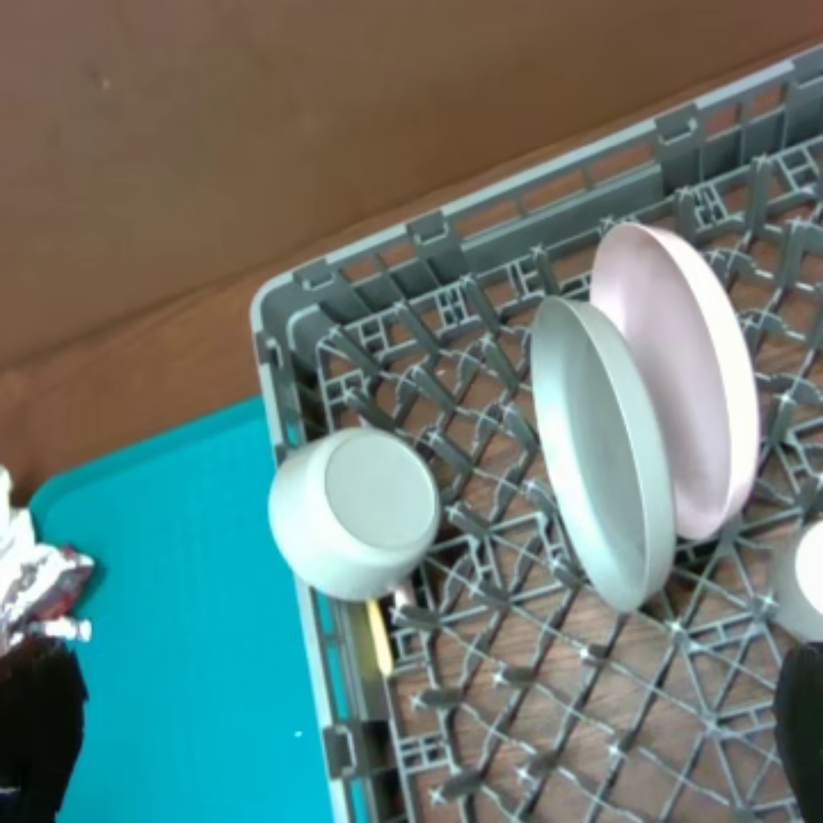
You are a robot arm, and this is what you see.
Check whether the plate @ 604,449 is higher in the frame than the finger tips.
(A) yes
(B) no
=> (A) yes
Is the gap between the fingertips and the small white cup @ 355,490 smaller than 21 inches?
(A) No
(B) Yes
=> (B) Yes
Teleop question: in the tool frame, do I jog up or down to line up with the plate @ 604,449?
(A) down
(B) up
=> (A) down
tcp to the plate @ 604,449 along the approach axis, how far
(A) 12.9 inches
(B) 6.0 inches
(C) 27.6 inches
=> (A) 12.9 inches
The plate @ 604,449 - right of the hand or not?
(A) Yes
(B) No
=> (A) Yes
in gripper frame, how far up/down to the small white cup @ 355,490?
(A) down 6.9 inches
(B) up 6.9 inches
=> (A) down 6.9 inches
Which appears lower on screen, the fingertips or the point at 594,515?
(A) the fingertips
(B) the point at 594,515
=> (A) the fingertips
